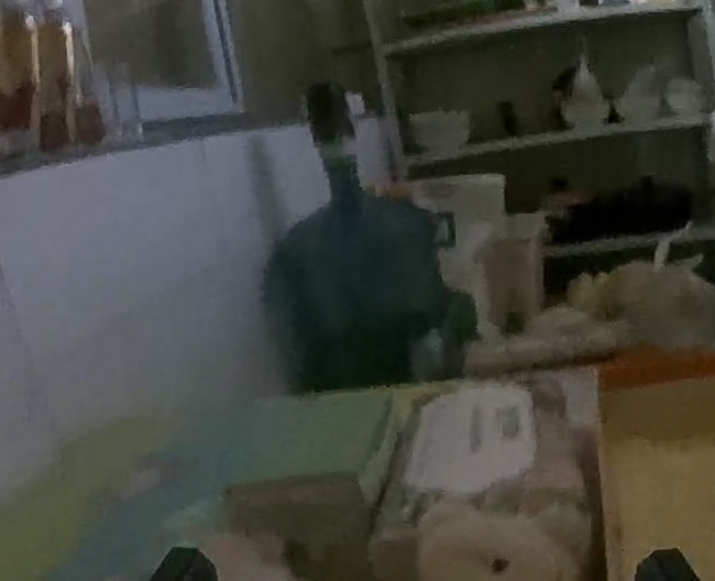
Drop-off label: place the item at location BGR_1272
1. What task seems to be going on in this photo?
Unclear; perhaps handling items on a cluttered surface
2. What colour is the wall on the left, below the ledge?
Pale grey or white
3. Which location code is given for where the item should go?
BGR_1272
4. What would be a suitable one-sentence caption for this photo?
A blurry view of a cluttered room with a dark, narrow-necked shape in front of shelves.
5. distance from the shelf at 546,65 to the point at 496,577? In inches, please.
Approximately 82.8 inches
